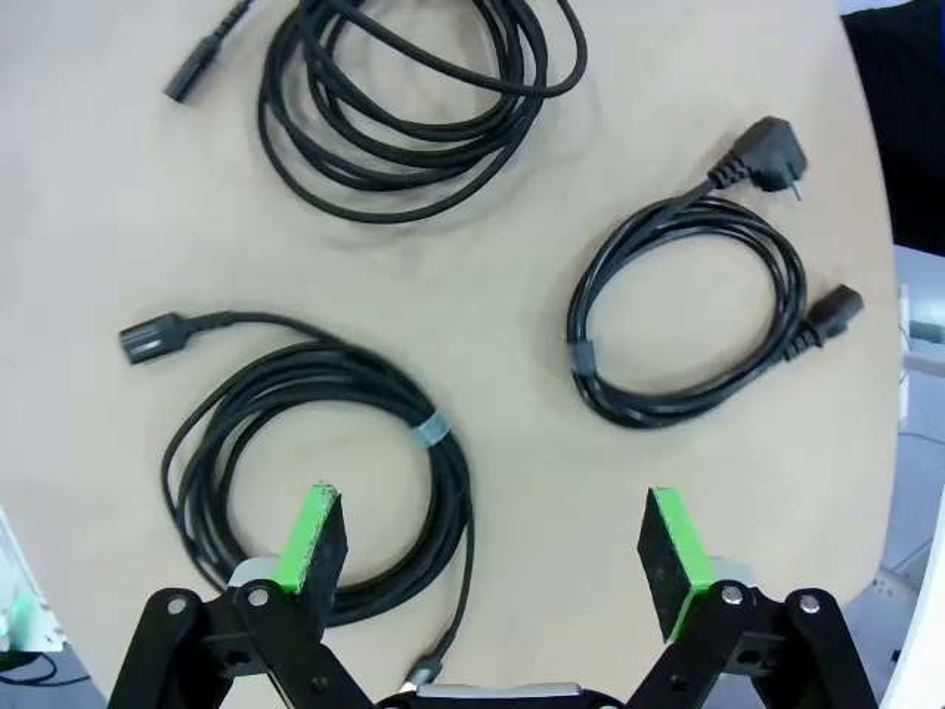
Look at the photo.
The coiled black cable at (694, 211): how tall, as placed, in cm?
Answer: 2.2 centimeters
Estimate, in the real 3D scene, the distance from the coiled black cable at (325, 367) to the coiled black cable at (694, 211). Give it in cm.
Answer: 19.6 centimeters
